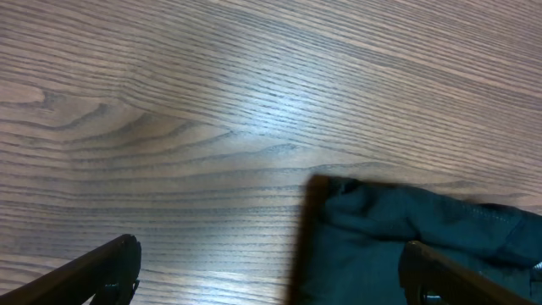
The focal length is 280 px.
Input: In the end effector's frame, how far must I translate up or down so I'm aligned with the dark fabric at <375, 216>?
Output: 7.7 cm down.
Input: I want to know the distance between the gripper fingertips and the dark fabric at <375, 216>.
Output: 16.3 cm.
